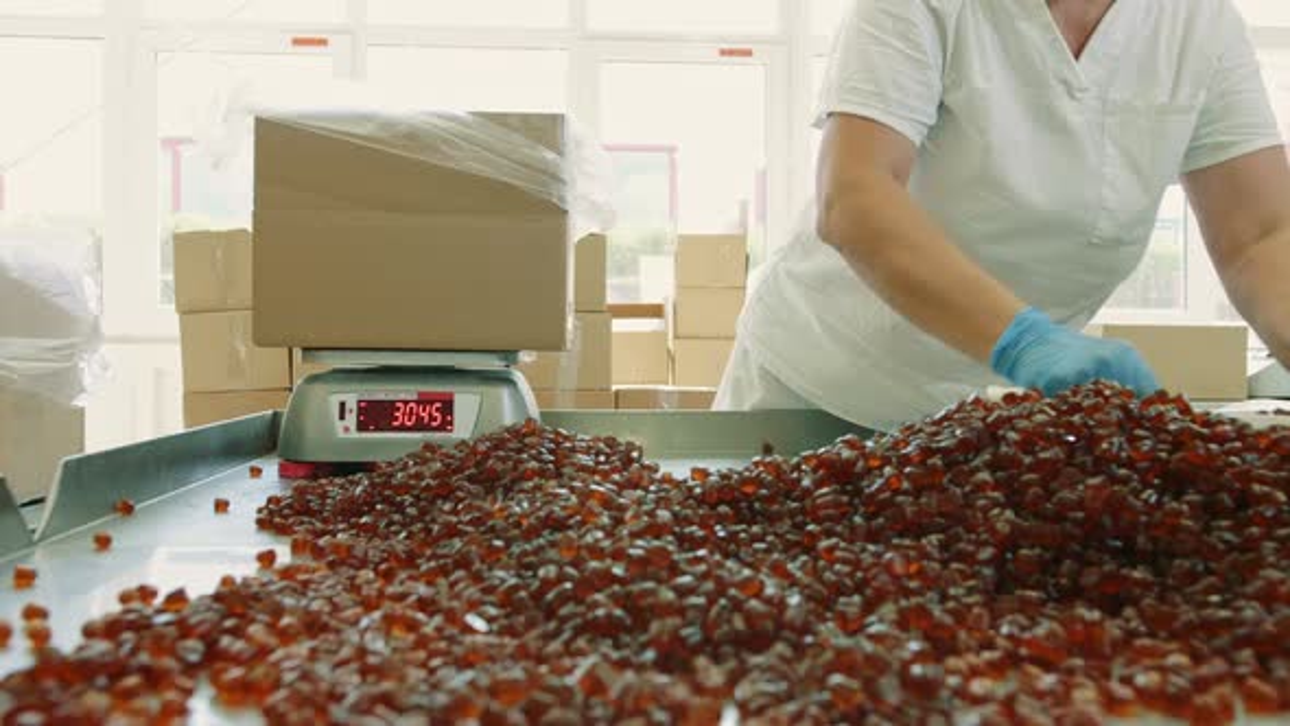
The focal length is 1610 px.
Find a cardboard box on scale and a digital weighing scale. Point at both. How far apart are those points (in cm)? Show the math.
Cardboard box on scale: pixel (405, 241), depth ≈ 183.5 cm
Digital weighing scale: pixel (399, 403), depth ≈ 180.5 cm
Difference in the image plane ≈ 18.3 cm
Depth difference = 183.5 - 180.5 = 3.0 cm
Total distance = sqrt(difference in the image plane^2 + depth difference^2) = sqrt(18.3^2 + 3.0^2) = 18.5 cm
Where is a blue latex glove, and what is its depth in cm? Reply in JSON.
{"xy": [1065, 357], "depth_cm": 161.1}
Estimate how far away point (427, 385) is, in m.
1.816
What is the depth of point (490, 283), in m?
1.841
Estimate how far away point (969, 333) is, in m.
1.721
